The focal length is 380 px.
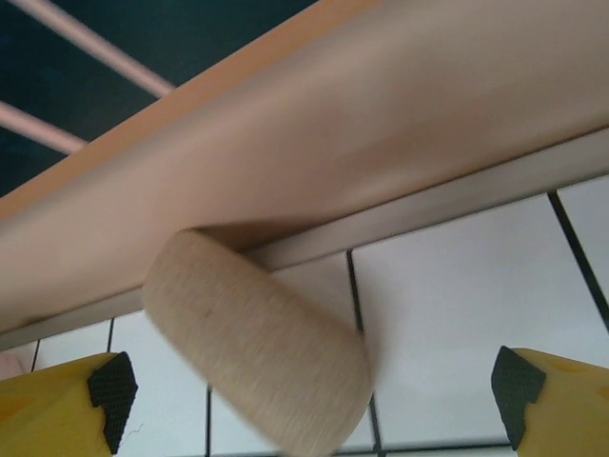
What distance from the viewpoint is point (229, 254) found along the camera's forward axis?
0.705 feet

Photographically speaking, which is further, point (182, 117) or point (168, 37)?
point (182, 117)

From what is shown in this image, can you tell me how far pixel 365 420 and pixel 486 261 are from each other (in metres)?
0.092

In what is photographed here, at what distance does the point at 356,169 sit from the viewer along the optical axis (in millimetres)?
191

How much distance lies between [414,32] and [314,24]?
1.38 inches

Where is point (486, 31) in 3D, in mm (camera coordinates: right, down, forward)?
(64, -70, 130)

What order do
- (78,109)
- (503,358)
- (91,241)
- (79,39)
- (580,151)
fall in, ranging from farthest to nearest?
1. (91,241)
2. (580,151)
3. (78,109)
4. (79,39)
5. (503,358)

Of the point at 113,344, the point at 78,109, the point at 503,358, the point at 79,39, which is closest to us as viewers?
the point at 503,358

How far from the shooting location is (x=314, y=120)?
16.1 cm

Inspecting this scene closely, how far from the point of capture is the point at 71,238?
0.754 feet

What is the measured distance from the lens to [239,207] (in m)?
0.212

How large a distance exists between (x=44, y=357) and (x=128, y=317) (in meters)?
0.107

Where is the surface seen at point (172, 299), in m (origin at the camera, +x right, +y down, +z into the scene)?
(-0.076, 0.039, 0.217)

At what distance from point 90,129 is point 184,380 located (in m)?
0.157

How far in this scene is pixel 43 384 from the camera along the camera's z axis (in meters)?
0.073

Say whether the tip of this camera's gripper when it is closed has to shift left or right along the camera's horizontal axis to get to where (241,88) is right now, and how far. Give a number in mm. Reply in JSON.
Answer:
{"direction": "left", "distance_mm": 26}

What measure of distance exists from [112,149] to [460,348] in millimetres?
178

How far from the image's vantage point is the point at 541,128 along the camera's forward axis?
172mm

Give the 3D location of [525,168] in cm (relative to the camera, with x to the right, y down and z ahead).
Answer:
(10.5, -3.1, 17.7)

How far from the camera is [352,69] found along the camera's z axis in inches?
5.50

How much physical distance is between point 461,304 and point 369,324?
0.045 metres

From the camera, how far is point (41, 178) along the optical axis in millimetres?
181

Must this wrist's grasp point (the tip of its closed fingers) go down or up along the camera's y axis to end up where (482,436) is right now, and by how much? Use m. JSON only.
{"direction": "down", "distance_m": 0.047}

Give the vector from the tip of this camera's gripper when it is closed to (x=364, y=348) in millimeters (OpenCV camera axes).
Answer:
(25, 17, 73)

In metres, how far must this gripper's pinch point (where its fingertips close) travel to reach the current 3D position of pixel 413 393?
0.096

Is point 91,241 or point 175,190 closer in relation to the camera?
point 175,190

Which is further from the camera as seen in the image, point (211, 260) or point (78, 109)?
point (211, 260)
